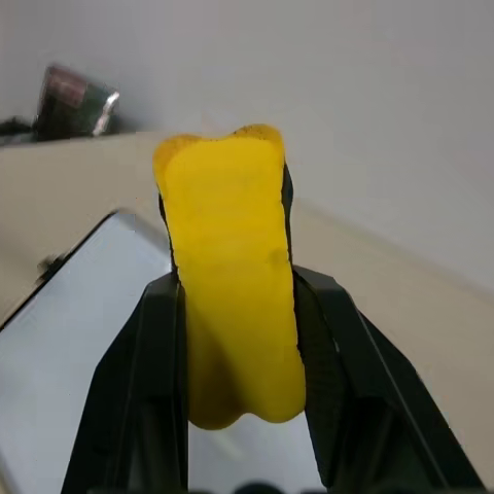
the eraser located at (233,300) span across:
2 cm
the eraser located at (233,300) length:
6 cm
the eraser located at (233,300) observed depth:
8 cm
